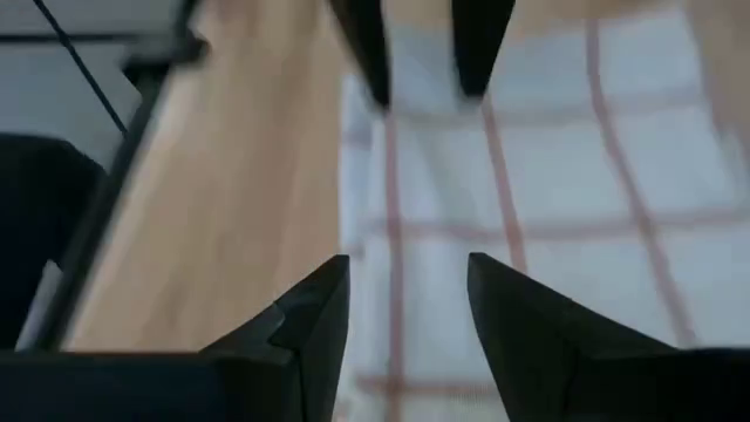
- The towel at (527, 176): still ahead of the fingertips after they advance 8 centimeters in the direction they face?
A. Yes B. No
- A.
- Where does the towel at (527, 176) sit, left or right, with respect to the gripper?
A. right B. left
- A.
